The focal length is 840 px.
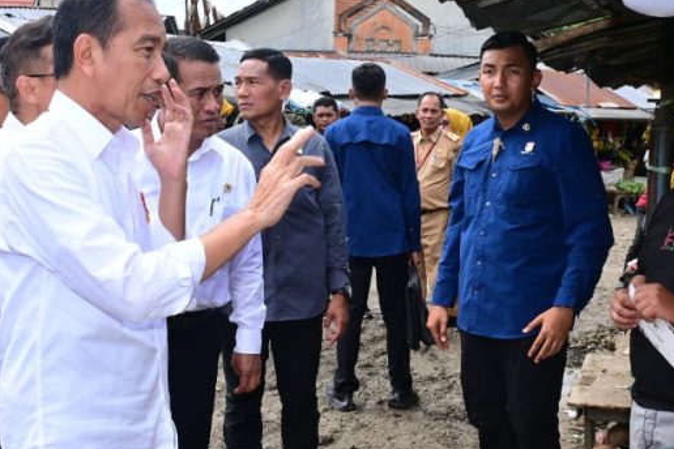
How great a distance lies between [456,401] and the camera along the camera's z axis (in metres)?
5.96

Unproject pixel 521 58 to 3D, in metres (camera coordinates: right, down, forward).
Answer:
(0.74, -0.67, 3.39)

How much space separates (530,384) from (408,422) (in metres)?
2.40

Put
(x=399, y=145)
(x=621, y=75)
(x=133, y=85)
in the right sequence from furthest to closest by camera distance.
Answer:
(x=621, y=75) > (x=399, y=145) > (x=133, y=85)

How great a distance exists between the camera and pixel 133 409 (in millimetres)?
1936

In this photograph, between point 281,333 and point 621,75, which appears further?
point 621,75

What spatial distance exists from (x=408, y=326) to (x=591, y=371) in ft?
4.78

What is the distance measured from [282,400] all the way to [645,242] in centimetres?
194

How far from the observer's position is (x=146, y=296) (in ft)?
5.76

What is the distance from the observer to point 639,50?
7.51 m

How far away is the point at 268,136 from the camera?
4231mm

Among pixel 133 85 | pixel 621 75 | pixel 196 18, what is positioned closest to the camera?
pixel 133 85

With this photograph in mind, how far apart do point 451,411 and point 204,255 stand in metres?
4.24

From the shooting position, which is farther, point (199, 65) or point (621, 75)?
point (621, 75)

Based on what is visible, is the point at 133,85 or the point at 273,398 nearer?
the point at 133,85

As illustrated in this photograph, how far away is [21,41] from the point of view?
264 centimetres

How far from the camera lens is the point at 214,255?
1867mm

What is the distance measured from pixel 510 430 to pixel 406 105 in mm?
13341

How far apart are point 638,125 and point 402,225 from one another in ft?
73.7

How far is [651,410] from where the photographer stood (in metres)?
2.78

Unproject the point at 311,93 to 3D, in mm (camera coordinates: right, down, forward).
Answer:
(-407, -2155, 14115)

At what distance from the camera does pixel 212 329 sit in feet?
10.5

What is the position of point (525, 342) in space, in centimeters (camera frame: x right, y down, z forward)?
(76, 48, 333)
